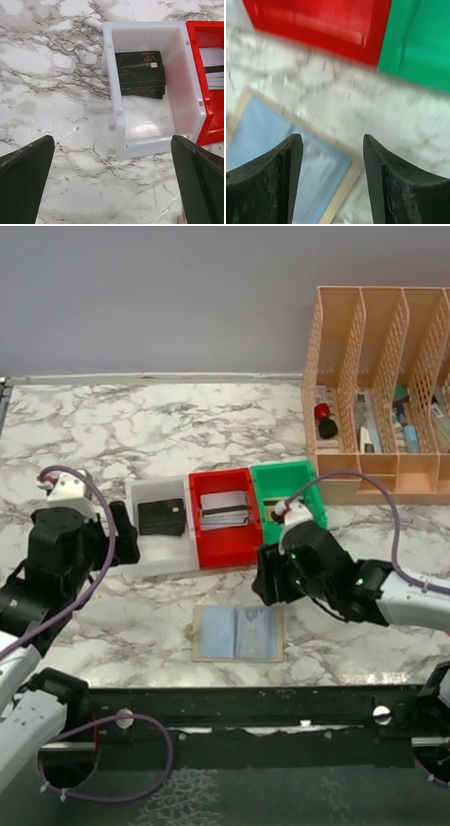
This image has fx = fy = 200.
Still short of the white tray at pixel [147, 121] after the jaws advance 20 centimetres straight ahead? Reply YES or NO.
=> NO.
Am I to the right of the white tray at pixel [147, 121], meaning I should slide left? Reply YES or NO.
=> NO.
